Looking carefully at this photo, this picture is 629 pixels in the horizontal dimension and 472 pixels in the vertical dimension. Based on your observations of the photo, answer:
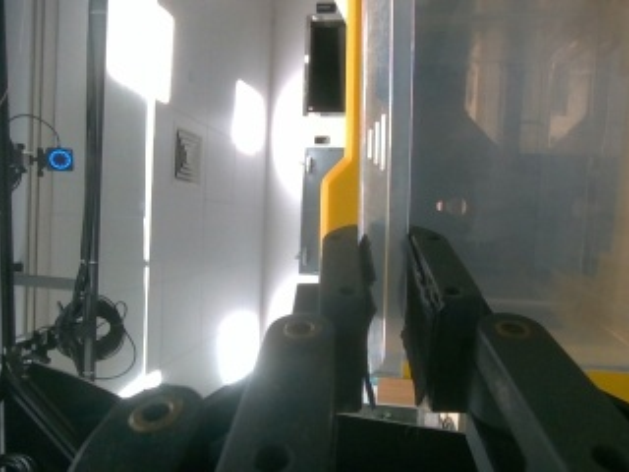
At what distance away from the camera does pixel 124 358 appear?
1.80m

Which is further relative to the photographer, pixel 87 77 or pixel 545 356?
pixel 87 77

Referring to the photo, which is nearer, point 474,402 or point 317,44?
point 474,402

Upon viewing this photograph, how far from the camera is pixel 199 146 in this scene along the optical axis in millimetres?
3081

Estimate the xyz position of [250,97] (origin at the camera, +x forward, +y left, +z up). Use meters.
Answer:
(3.709, 0.546, 1.194)

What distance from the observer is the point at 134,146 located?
2469 millimetres

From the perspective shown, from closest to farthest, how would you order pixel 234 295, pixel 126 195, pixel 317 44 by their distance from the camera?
1. pixel 126 195
2. pixel 317 44
3. pixel 234 295

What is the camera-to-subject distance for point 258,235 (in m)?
3.96

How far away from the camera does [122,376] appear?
71.07 inches

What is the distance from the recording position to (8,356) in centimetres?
123.1

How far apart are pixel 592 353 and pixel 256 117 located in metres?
3.85

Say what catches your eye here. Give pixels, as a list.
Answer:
- clear drawer (549, 197)

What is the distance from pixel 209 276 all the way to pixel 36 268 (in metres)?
1.38

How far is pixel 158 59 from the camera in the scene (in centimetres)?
262.3

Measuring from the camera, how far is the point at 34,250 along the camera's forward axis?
6.481 feet

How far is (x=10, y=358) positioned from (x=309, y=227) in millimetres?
2374

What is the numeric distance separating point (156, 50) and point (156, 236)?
1.12m

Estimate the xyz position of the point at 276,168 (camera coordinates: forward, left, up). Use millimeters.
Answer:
(3719, 327, 586)
